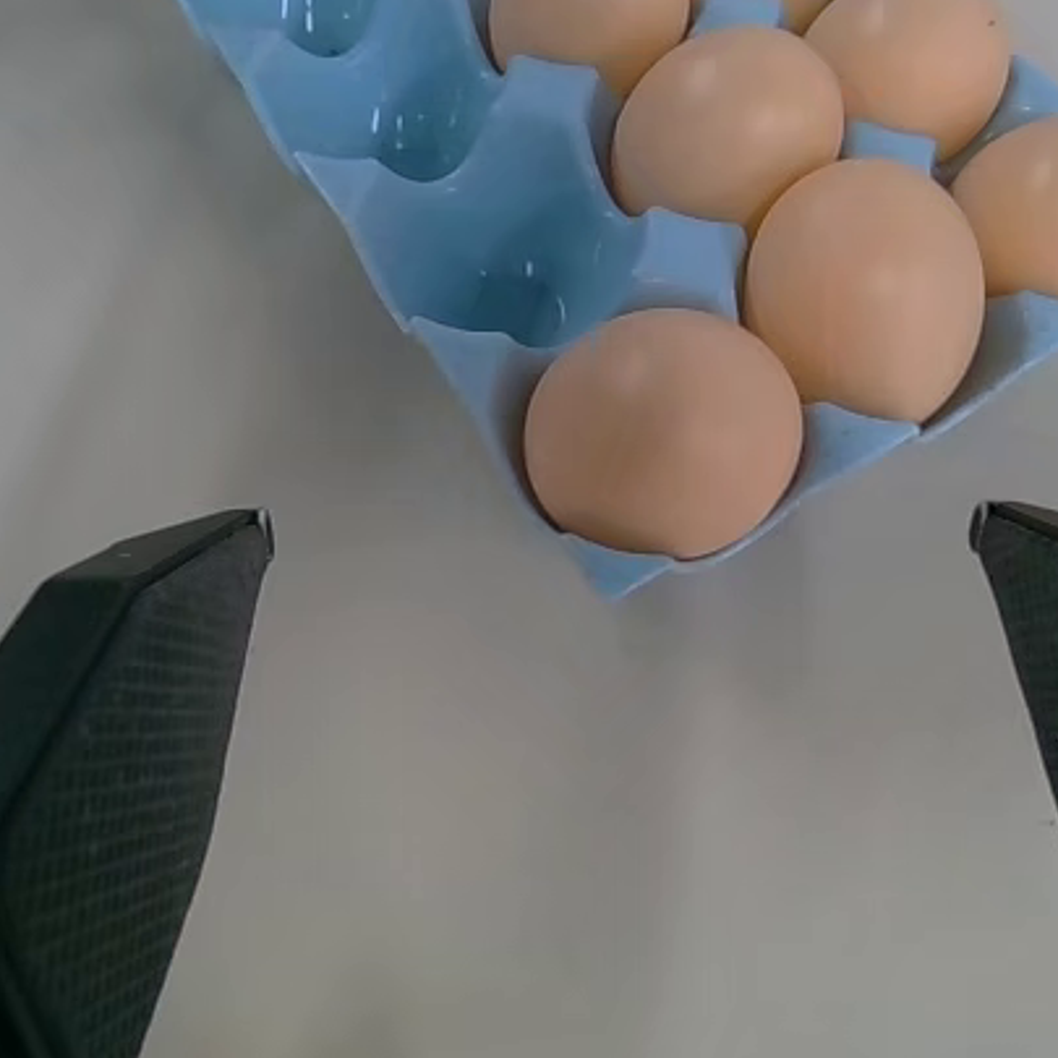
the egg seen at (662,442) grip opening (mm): 40
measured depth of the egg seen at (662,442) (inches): 6
